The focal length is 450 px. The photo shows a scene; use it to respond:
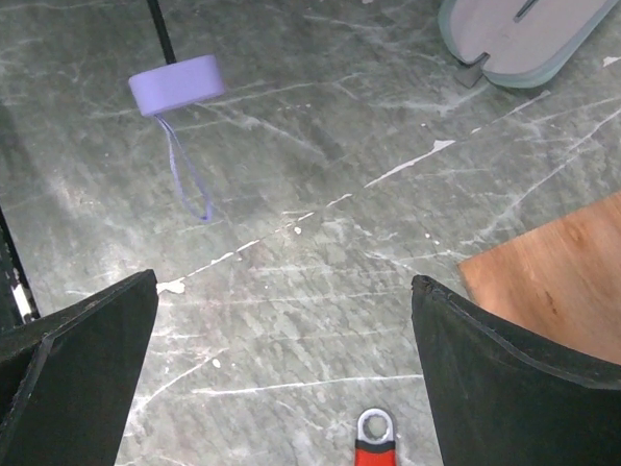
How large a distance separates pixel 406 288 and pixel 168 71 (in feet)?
0.910

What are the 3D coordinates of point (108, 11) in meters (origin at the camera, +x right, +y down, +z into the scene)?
(-0.220, -0.241, 0.481)

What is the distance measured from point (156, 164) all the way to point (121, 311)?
35.6 centimetres

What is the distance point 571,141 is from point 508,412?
0.441 metres

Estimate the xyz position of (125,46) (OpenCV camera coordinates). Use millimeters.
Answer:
(-198, -199, 473)

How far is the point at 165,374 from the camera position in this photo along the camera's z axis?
41.0 cm

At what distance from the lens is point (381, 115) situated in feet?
1.484

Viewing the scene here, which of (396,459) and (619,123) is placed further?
(619,123)

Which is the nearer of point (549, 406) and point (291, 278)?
point (549, 406)

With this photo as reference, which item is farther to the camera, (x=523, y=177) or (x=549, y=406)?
(x=523, y=177)

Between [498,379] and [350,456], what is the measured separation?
351mm

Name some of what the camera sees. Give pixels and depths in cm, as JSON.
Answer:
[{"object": "handle", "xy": [176, 84], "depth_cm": 25.8}]

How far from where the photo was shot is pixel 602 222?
416mm

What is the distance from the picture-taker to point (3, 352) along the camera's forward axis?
0.262 feet

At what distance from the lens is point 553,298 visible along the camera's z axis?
404 mm

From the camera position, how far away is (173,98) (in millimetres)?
259

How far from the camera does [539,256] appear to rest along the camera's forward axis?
1.348 ft

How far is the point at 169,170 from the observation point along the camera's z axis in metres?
0.448
